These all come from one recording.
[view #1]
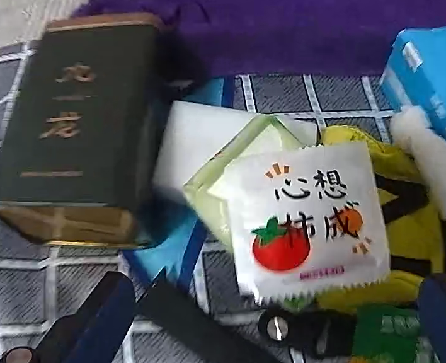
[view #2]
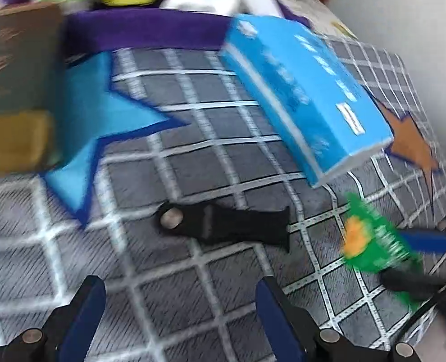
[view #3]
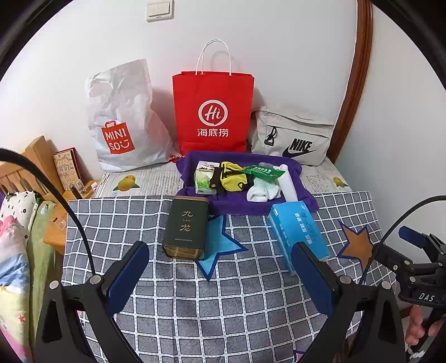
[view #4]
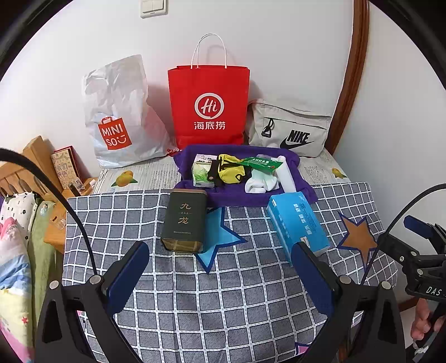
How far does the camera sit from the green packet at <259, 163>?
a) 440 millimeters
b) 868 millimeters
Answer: a
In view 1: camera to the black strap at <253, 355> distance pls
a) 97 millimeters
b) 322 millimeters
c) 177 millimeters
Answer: c
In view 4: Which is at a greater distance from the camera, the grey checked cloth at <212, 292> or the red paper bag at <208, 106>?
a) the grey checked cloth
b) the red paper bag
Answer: b
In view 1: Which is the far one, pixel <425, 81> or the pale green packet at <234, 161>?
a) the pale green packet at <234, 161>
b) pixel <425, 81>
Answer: b
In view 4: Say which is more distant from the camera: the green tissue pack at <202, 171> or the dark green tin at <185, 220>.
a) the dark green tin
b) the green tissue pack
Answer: b
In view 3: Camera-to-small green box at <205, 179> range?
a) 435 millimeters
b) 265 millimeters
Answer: a
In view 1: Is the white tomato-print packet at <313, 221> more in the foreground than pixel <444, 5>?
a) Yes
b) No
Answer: a
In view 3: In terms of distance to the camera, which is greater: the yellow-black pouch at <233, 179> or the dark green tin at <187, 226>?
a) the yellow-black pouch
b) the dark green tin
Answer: a
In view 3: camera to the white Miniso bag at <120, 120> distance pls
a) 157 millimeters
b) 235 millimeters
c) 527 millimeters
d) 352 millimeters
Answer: d
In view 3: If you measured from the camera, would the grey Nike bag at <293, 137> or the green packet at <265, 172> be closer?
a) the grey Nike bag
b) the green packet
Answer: b
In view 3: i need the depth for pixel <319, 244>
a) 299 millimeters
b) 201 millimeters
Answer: a
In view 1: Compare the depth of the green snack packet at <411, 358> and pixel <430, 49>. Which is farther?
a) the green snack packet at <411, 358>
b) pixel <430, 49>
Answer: b
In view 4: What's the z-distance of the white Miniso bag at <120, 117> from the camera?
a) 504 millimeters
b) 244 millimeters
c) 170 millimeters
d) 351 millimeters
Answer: d
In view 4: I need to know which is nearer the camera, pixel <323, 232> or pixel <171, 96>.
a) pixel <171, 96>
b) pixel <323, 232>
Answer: b
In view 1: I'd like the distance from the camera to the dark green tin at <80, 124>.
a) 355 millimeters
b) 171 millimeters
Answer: b
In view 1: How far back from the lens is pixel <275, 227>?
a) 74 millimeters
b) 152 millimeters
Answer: b
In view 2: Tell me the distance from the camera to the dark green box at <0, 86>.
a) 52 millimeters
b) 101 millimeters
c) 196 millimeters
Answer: b
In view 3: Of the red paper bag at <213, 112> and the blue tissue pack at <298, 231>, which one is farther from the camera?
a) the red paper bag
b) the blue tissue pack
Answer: a
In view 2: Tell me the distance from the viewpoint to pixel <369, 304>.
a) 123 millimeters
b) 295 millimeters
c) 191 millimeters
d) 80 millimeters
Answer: c
